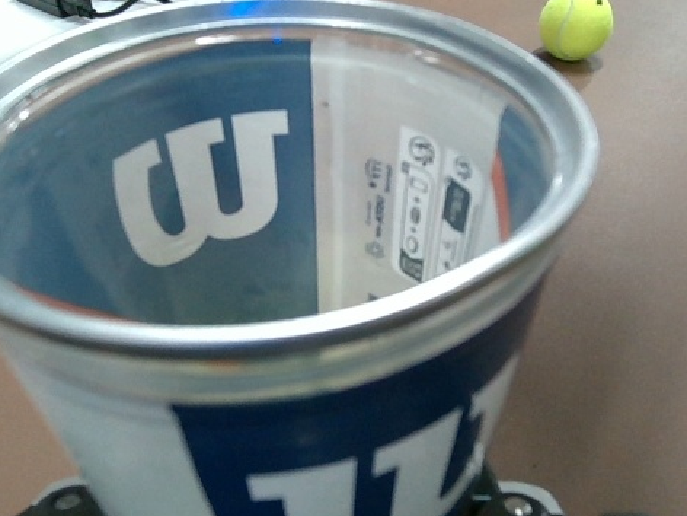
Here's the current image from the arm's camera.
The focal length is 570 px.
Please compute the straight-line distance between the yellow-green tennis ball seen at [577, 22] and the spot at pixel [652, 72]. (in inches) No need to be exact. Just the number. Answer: 4
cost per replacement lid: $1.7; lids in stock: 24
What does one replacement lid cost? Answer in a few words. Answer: $1.7 per lid
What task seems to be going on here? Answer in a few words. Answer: Handling a tennis ball can
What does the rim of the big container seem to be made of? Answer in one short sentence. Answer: The rim seems to be made of shiny silver metal.
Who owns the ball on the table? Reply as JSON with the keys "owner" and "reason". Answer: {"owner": null, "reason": "The photo can't show who owns the ball."}
